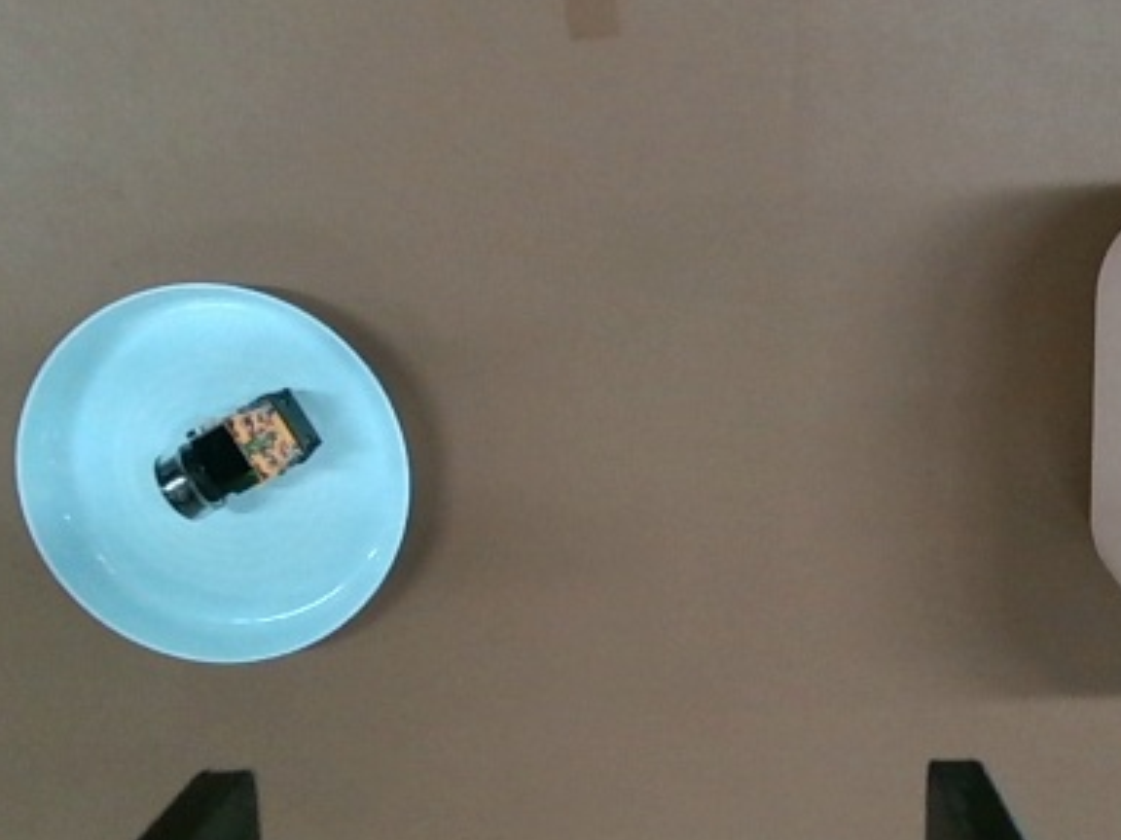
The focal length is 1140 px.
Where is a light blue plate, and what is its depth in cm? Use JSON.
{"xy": [249, 581], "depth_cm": 55.9}
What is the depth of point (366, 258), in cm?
53.5
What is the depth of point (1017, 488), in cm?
55.5
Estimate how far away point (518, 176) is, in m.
0.528
